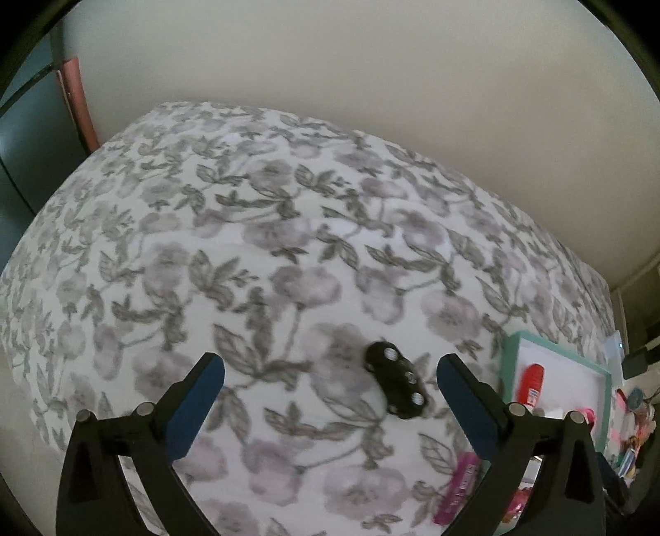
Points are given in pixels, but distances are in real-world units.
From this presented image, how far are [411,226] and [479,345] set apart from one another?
0.159m

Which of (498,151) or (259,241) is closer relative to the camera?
(259,241)

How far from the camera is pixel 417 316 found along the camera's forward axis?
0.243m

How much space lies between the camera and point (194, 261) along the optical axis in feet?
0.793

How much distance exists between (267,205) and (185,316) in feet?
0.526

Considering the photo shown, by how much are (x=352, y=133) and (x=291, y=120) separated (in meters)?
0.120

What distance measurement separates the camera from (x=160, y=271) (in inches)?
9.13

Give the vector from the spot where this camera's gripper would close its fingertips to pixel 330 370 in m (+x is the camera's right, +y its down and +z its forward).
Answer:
(0.001, 0.040, 0.080)

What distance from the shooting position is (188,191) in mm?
292

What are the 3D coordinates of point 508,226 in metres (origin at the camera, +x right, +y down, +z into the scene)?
(0.293, -0.093, 0.331)

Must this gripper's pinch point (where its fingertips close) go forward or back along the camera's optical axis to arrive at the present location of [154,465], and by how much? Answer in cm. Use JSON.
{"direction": "back", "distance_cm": 9.0}

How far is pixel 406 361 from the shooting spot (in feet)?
0.639

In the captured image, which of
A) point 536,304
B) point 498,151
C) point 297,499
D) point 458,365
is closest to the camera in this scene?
point 458,365

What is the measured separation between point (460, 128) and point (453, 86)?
0.262 ft

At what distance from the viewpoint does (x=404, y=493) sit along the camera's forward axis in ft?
0.525

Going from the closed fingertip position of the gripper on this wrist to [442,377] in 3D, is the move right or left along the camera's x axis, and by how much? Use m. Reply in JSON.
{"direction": "right", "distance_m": 0.050}

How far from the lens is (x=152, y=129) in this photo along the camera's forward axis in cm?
38.0

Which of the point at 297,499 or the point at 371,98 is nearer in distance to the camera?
the point at 297,499

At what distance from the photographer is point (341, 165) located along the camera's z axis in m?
0.342

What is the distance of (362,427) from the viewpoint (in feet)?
0.621

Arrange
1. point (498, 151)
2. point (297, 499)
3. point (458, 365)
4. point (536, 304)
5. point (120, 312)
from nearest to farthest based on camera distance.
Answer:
point (458, 365)
point (297, 499)
point (120, 312)
point (536, 304)
point (498, 151)

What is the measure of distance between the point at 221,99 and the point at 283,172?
361mm

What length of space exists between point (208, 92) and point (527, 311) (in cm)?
76.6

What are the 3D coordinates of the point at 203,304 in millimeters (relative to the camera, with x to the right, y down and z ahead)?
(-122, 20, 223)

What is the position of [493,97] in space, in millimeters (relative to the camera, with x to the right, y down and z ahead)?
(271, -307, 265)

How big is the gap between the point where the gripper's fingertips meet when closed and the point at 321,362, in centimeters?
8.9

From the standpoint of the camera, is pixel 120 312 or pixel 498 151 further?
pixel 498 151
